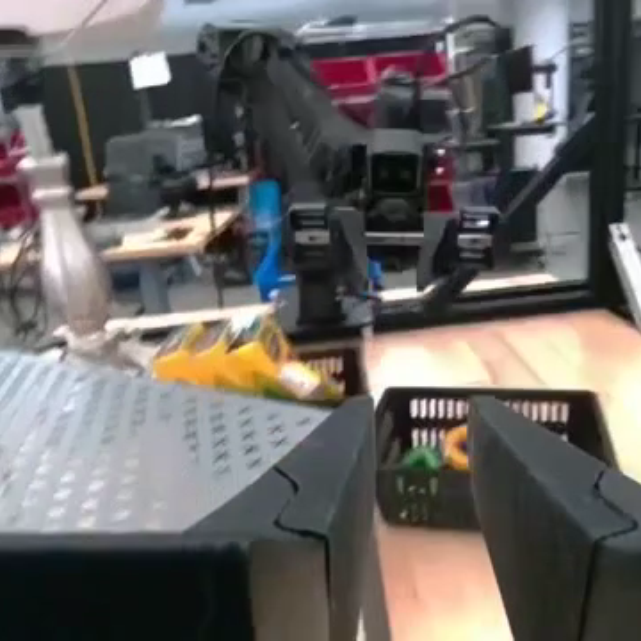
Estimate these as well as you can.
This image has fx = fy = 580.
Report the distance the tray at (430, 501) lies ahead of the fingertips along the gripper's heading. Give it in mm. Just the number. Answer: 196
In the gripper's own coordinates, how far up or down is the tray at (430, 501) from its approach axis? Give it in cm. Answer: down: 16.4
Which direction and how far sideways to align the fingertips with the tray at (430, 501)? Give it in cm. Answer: right: 2.4
